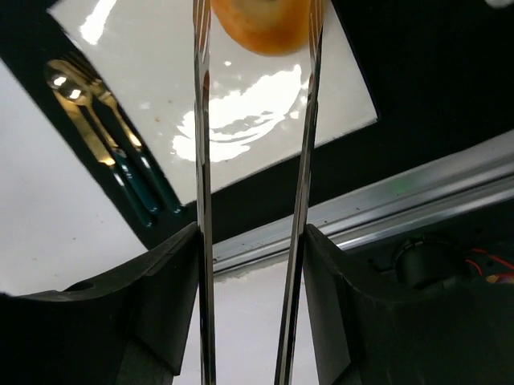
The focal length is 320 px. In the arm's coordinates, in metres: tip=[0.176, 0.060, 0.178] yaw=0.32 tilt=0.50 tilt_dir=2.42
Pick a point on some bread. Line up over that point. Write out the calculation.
Bread: pixel (261, 24)
Where the gripper would land: (303, 141)
Gap right in the picture ~ -0.029 m
Gap up in the picture ~ 0.092 m
Picture right, in the arm's axes = (cos(yaw), sin(yaw)) = (cos(0.32), sin(0.32)) = (0.949, 0.315)
Picture up, in the arm's axes = (-sin(yaw), cos(yaw)) = (-0.315, 0.949)
Move = gap right * picture right + gap up * picture up = -0.029 * (0.949, 0.315) + 0.092 * (-0.315, 0.949) = (-0.057, 0.078) m
Target = tip + move = (0.176, 0.060) + (-0.057, 0.078) = (0.119, 0.138) m
Distance to move = sqrt((-0.057)**2 + 0.078**2) = 0.097 m
Lined up before the move (within 0.02 m)? 0.097 >= 0.02, so no
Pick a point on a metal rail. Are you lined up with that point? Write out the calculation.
Metal rail: pixel (385, 213)
Where the gripper would land: (303, 141)
Gap right in the picture ~ 0.083 m
Gap up in the picture ~ -0.078 m
Picture right, in the arm's axes = (cos(yaw), sin(yaw)) = (cos(0.32), sin(0.32)) = (0.949, 0.315)
Picture up, in the arm's axes = (-sin(yaw), cos(yaw)) = (-0.315, 0.949)
Move = gap right * picture right + gap up * picture up = 0.083 * (0.949, 0.315) + (-0.078) * (-0.315, 0.949) = (0.103, -0.048) m
Target = tip + move = (0.176, 0.060) + (0.103, -0.048) = (0.279, 0.012) m
Distance to move = sqrt(0.103**2 + (-0.048)**2) = 0.114 m
Lined up (within 0.02 m)? 0.114 >= 0.02, so no
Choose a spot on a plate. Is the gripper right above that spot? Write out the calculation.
Plate: pixel (241, 128)
Where the gripper would land: (303, 141)
Gap right in the picture ~ -0.058 m
Gap up in the picture ~ 0.007 m
Picture right, in the arm's axes = (cos(yaw), sin(yaw)) = (cos(0.32), sin(0.32)) = (0.949, 0.315)
Picture up, in the arm's axes = (-sin(yaw), cos(yaw)) = (-0.315, 0.949)
Move = gap right * picture right + gap up * picture up = -0.058 * (0.949, 0.315) + 0.007 * (-0.315, 0.949) = (-0.057, -0.012) m
Target = tip + move = (0.176, 0.060) + (-0.057, -0.012) = (0.119, 0.048) m
Distance to move = sqrt((-0.057)**2 + (-0.012)**2) = 0.058 m
Lined up (within 0.02 m)? 0.058 >= 0.02, so no
